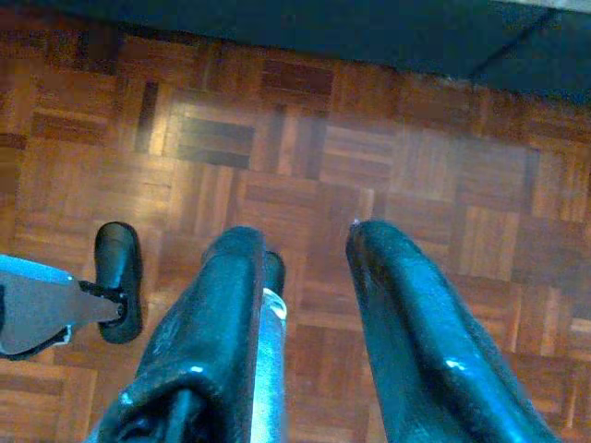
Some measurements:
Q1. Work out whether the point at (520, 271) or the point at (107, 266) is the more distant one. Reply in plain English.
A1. It's the point at (520, 271).

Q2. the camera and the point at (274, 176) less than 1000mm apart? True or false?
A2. true

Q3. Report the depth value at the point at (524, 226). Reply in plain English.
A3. About 693mm.

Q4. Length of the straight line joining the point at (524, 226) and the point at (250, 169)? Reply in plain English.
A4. Looks like 525mm.

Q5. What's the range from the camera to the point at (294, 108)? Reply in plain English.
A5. Somewhere near 668mm.

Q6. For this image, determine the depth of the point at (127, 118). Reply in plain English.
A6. About 648mm.

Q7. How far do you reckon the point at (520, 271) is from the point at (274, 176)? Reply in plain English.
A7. About 496mm apart.

